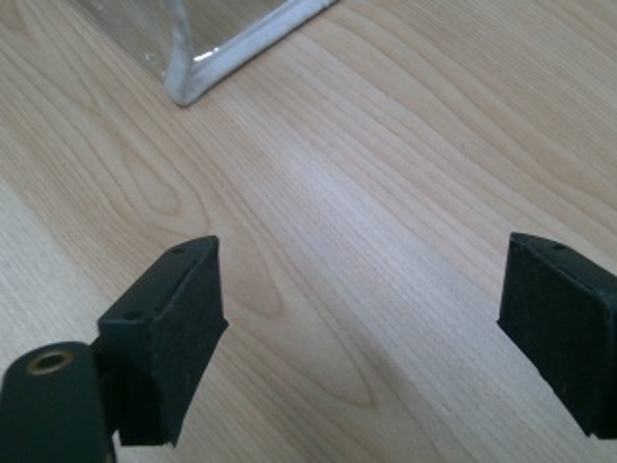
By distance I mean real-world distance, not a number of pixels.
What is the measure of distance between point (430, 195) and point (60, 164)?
0.134 m

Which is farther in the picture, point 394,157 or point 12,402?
point 394,157

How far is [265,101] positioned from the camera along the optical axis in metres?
0.171

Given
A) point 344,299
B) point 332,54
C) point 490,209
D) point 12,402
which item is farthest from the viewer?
point 332,54

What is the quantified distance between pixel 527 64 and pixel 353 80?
0.090 meters

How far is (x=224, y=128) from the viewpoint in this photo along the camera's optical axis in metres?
0.163

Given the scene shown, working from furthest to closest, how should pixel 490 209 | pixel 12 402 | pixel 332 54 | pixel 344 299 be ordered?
1. pixel 332 54
2. pixel 490 209
3. pixel 344 299
4. pixel 12 402

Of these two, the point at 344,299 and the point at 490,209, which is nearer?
the point at 344,299

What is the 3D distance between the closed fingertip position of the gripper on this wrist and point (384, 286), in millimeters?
34

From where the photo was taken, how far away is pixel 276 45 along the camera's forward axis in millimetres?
185

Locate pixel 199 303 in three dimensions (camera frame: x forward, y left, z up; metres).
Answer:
(0.083, 0.021, -0.014)

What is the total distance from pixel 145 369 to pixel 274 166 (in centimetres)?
10.3

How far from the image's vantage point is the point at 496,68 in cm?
19.5

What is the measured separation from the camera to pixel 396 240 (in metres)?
0.150

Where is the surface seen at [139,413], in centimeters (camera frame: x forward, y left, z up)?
(6.8, 2.7, -2.9)

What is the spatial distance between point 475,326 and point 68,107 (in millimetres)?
167

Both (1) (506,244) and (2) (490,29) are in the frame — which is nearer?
(1) (506,244)

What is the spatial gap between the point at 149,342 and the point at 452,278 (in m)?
0.110

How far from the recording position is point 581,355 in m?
0.068

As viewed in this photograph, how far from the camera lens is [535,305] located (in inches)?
3.23

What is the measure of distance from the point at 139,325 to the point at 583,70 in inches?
9.18

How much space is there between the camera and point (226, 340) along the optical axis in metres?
0.129

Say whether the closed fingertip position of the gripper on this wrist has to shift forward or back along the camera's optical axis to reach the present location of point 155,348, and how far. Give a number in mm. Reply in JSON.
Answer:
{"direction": "back", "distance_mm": 47}

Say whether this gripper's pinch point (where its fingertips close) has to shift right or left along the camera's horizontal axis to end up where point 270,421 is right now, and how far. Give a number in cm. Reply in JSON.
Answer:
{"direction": "left", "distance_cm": 2.5}

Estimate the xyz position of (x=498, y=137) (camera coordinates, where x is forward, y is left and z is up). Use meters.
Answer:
(0.176, -0.082, 0.040)

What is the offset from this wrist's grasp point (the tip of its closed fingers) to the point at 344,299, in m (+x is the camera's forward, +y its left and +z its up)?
(0.027, 0.002, -0.016)

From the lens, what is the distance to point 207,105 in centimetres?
16.7
